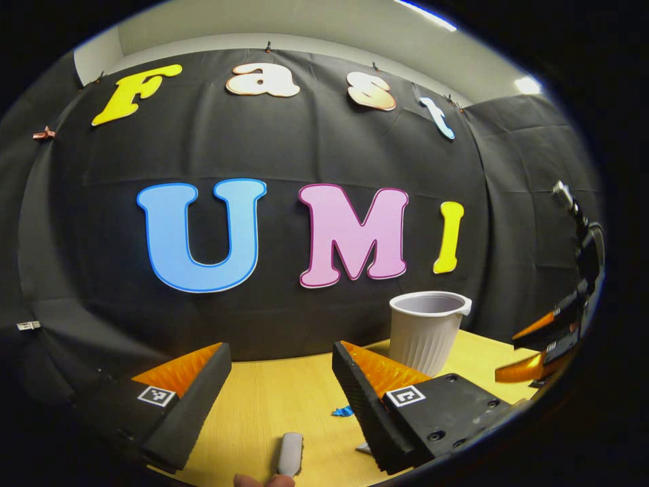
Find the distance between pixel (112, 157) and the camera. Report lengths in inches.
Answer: ~12.6 in
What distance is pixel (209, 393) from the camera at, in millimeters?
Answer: ~76 mm
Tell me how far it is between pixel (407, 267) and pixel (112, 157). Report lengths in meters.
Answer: ~0.960 m
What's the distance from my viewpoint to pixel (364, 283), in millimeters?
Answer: ~613 mm
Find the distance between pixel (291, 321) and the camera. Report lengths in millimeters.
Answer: ~551 mm
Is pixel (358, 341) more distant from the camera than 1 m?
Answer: nope
